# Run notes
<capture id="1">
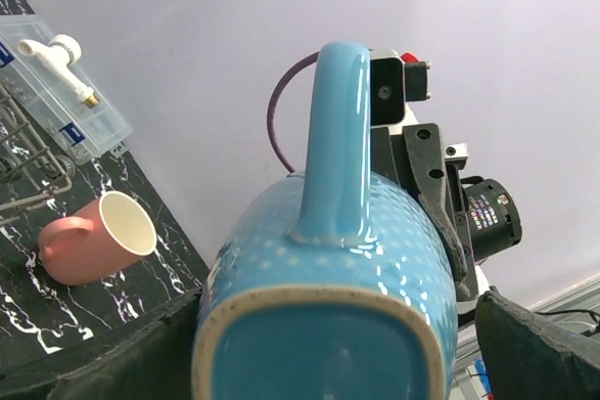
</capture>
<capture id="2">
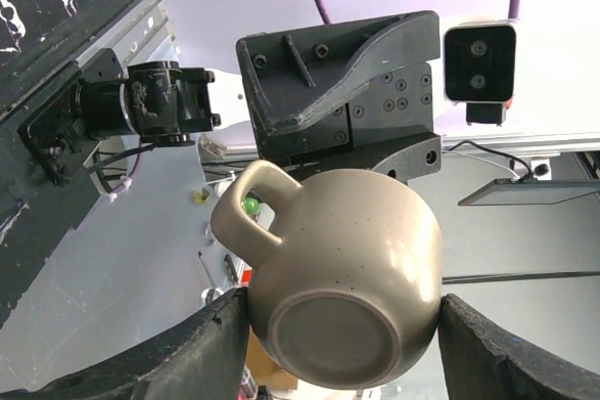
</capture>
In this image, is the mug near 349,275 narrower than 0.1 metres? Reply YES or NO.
YES
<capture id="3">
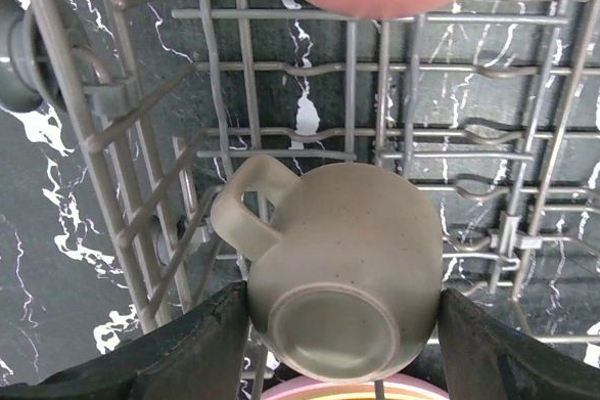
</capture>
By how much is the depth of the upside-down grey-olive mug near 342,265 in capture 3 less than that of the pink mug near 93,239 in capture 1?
0.341 metres
